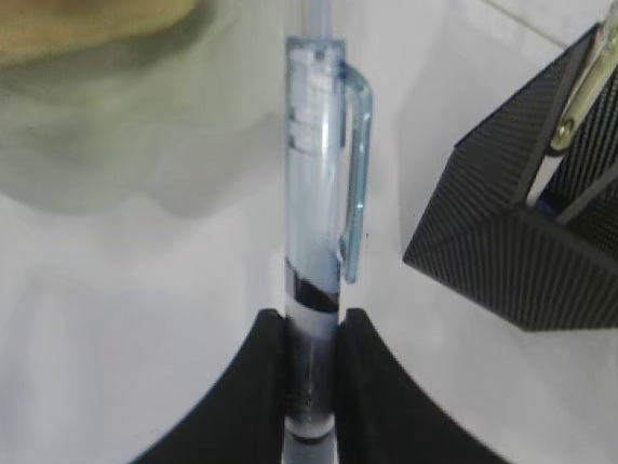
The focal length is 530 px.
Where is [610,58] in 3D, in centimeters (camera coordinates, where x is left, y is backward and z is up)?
(-9.5, -16.6, 5.5)

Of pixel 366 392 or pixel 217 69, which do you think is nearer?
pixel 366 392

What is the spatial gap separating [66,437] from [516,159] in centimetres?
20.4

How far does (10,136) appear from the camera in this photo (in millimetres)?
237

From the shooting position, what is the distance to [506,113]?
0.677 ft

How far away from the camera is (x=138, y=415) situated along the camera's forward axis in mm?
227

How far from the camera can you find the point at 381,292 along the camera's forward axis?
0.253 metres

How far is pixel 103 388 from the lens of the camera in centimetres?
22.7

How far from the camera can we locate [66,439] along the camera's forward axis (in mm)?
221

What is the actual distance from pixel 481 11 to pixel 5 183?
0.253 metres

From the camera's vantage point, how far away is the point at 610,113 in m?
0.207

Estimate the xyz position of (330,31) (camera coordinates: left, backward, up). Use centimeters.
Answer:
(-1.1, -27.2, 10.4)

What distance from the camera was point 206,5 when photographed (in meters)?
0.261

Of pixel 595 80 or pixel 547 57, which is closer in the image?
pixel 595 80

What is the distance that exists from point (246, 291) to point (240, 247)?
0.068 feet

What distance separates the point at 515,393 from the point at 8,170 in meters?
0.253

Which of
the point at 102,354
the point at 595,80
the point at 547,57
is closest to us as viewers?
the point at 595,80
